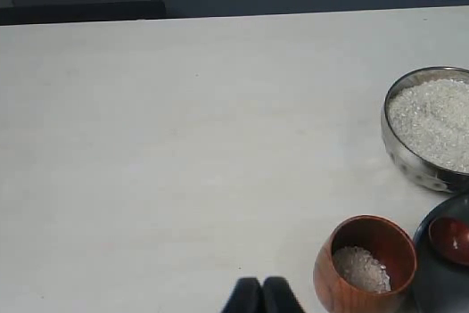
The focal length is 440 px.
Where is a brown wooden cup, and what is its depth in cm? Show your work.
Location: (353, 305)
Opposite edges: (320, 248), (407, 291)
Span in the image = √((407 − 320)² + (291 − 248)²) = 97 px
Actual span ≈ 7.0 cm
Depth = focal length × actual span ÷ span in the image = 440 × 7.0 ÷ 97 = 31.8 cm
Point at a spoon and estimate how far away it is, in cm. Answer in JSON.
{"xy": [455, 240], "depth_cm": 41.2}
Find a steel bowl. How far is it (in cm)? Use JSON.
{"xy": [421, 171], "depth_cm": 40.7}
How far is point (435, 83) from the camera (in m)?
0.466
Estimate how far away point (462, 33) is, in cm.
60.0
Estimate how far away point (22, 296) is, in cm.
38.4
